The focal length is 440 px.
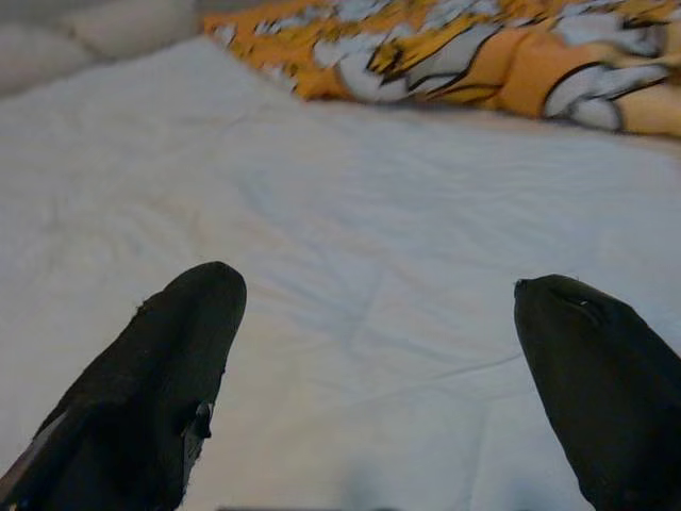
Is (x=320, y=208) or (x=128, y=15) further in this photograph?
(x=128, y=15)

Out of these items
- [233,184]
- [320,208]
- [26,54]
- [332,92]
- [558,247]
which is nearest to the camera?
[558,247]

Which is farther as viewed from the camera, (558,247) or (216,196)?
(216,196)

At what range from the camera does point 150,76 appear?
0.825 meters

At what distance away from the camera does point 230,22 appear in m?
0.958

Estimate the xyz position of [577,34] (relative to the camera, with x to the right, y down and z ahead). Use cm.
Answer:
(24.0, -23.0, 44.7)

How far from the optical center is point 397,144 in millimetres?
477

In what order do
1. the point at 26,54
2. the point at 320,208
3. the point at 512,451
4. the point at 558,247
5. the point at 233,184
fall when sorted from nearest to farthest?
the point at 512,451 < the point at 558,247 < the point at 320,208 < the point at 233,184 < the point at 26,54

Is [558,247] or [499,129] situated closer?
[558,247]

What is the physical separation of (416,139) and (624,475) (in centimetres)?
44.4

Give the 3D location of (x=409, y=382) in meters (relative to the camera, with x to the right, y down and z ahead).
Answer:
(0.039, 0.077, 0.264)

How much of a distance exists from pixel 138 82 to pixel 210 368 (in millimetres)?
887

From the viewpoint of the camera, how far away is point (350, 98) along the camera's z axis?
0.568 meters

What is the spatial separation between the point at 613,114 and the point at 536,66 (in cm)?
8.8

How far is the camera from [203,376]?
0.077 meters

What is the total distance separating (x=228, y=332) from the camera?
9.3cm

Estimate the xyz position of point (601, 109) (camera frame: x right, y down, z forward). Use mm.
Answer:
(247, -142, 416)

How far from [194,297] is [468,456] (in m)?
0.201

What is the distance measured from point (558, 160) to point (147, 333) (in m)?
0.420

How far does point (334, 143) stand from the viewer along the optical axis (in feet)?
1.648

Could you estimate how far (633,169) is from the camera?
1.228ft

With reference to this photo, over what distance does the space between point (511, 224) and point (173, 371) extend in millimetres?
334

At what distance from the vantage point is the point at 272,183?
1.505 ft
